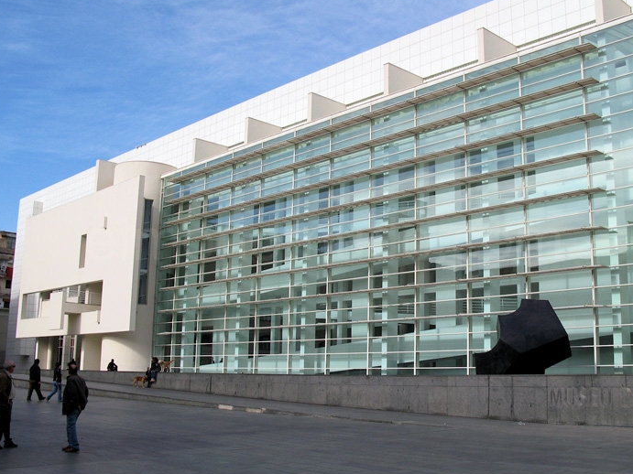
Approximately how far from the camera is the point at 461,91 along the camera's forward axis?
30.9 metres

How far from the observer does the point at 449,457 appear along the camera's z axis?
1227 cm

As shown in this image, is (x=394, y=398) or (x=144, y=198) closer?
(x=394, y=398)

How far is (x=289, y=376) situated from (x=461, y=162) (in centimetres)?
1148

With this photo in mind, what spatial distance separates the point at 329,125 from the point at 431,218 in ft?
27.5

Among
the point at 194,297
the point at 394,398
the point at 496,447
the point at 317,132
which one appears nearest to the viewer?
the point at 496,447

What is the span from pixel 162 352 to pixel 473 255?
2340cm

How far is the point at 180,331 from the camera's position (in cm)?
4416

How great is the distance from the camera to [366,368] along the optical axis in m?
32.5

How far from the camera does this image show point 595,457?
1230 cm

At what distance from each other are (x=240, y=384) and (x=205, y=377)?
248cm

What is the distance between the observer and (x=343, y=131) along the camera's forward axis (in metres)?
36.1

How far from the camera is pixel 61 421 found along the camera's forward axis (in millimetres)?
18269

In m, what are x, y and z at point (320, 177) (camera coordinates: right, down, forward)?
(0.19, -3.08, 37.13)

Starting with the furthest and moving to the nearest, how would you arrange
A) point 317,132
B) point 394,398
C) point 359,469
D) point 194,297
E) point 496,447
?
point 194,297 > point 317,132 > point 394,398 > point 496,447 > point 359,469

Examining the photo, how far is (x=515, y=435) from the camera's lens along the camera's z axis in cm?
1651

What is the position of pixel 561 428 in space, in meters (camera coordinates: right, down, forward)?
(6.24, 4.90, 18.40)

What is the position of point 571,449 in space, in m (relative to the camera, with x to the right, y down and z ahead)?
(4.75, 3.97, 13.45)

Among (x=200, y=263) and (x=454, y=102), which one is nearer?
(x=454, y=102)

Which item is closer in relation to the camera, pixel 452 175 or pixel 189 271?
pixel 452 175

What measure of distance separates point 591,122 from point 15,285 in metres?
58.5

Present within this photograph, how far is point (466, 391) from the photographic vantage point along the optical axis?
22.3 meters

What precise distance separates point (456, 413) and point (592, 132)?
11.8 m
